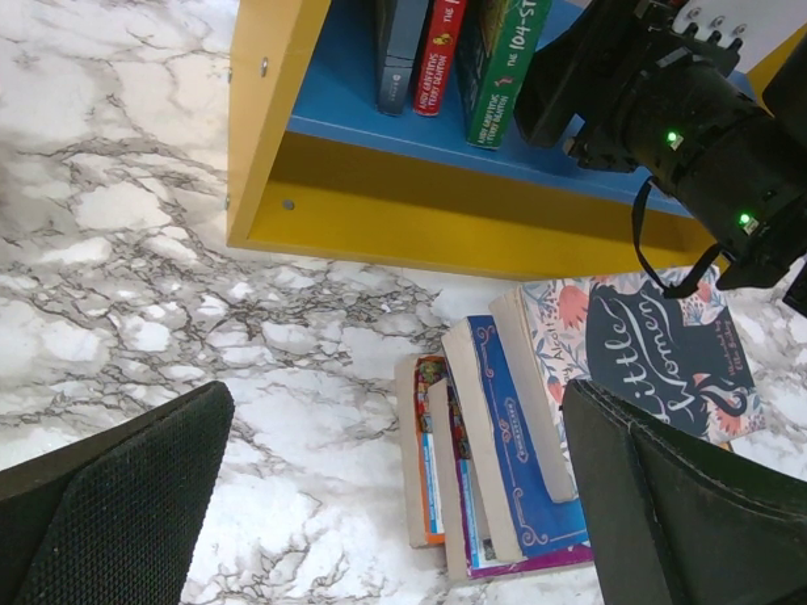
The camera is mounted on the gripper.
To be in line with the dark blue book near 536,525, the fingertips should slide 7 cm right.
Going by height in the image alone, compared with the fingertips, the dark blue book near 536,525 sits lower.
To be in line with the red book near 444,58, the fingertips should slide 2 cm right.
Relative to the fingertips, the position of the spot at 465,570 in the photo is lower.
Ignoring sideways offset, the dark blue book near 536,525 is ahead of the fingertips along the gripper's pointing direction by 4 cm.
